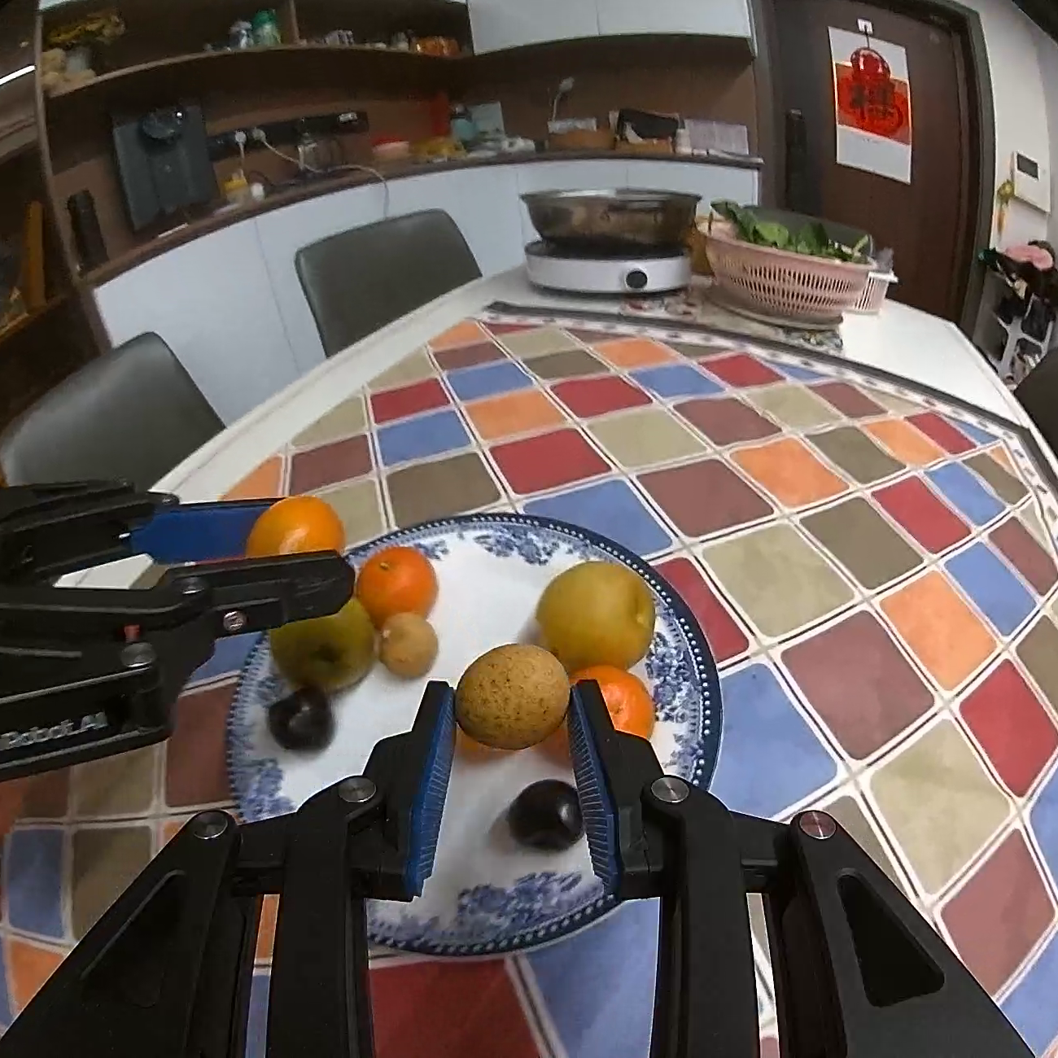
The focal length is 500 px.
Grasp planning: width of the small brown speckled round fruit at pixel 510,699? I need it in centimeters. 2.7 centimeters
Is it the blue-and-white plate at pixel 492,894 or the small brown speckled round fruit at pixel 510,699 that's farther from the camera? The blue-and-white plate
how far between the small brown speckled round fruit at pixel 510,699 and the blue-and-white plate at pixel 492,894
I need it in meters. 0.088 meters
